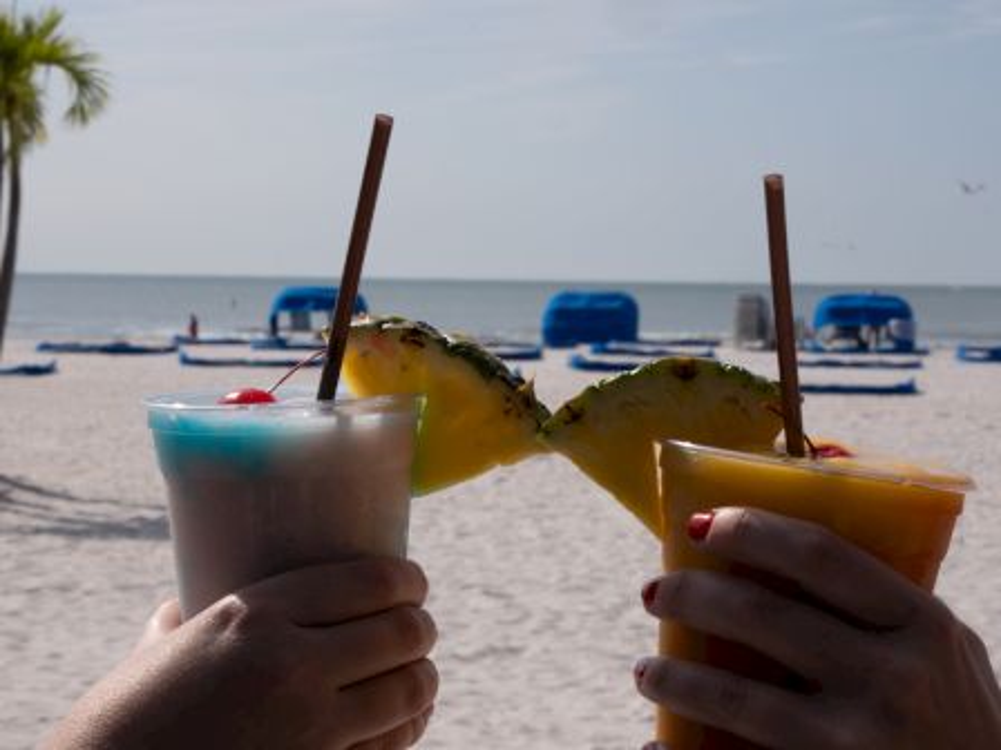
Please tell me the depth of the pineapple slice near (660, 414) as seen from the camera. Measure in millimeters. 782 millimeters
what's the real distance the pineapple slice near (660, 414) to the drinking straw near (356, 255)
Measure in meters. 0.124 meters
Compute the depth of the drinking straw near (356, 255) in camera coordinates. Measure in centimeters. 78.3 centimeters
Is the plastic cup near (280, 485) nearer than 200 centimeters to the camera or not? yes
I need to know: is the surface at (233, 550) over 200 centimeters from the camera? no
